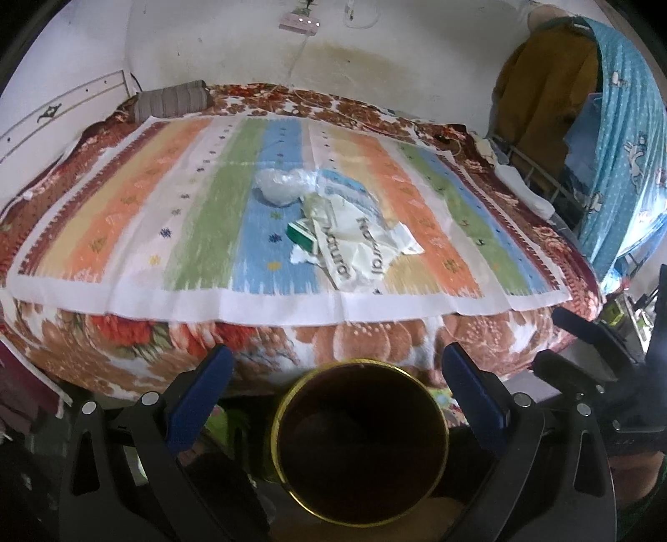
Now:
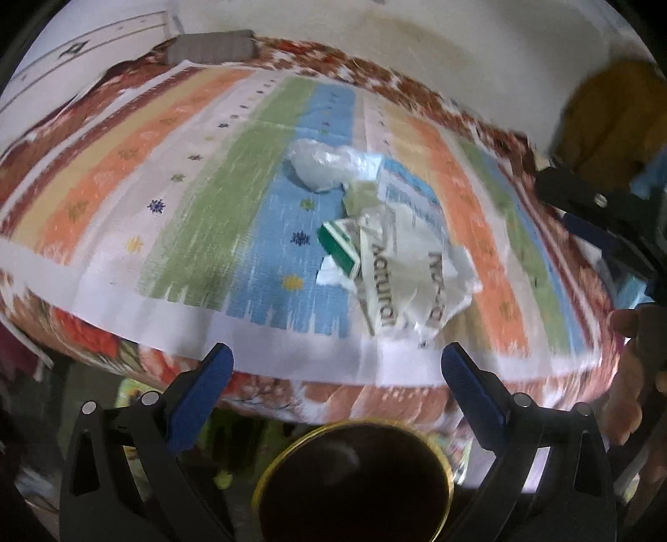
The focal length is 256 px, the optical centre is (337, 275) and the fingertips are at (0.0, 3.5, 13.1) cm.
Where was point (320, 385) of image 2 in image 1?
[305, 329]
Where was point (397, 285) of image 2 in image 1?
[344, 248]
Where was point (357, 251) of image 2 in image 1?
[314, 234]
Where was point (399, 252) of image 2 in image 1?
[339, 225]
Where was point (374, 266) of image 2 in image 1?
[326, 241]
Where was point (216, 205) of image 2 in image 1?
[210, 225]
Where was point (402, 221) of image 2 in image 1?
[336, 205]
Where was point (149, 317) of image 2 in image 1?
[175, 304]
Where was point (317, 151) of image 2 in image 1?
[275, 176]
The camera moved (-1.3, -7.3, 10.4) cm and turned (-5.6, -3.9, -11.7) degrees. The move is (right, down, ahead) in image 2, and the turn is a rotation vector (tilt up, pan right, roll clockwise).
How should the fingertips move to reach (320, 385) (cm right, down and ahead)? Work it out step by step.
Match in image 1: (305, 329)
Lens distortion: too large to triangulate
Estimated depth ≈ 21.8 cm
Right of the camera ≈ -1.5 cm
Down from the camera ≈ 10.0 cm
From the fingertips = (right, down, depth) - fingertips = (-1.5, 10.0, 21.8) - (0.0, 3.5, 13.1) = (-1.5, 6.5, 8.7) cm
Would the fingertips close on that exact spot? no
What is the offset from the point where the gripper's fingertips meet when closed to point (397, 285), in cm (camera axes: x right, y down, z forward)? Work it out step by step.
Match in image 1: (344, 248)
Lens distortion: small
Corrected for the turn = (344, 248) rotated by (5.6, 3.9, 11.7) degrees = (370, 226)
Parallax in y = 226 - 285 = -59 px
Pixels from centre = 226 - 275 = -49 px
Depth = (focal length × move down - pixels from centre × move ahead) / parallax = (256 × (-7.3) - (-49) × 10.4) / (-59) = (-1868.8 - (-509.6)) / (-59) = -1359.2 / (-59) = 23.0 cm
Right of the camera = (x - centre x) × depth / focal length = (397 - 337) × 23.0 / 256 = 5.4 cm
Down from the camera = (y - centre y) × depth / focal length = (285 - 275) × 23.0 / 256 = 0.9 cm
From the fingertips = (right, down, depth) - fingertips = (5.4, 0.9, 23.0) - (0.0, 3.5, 13.1) = (5.4, -2.6, 9.9) cm
Would the fingertips close on that exact spot? no
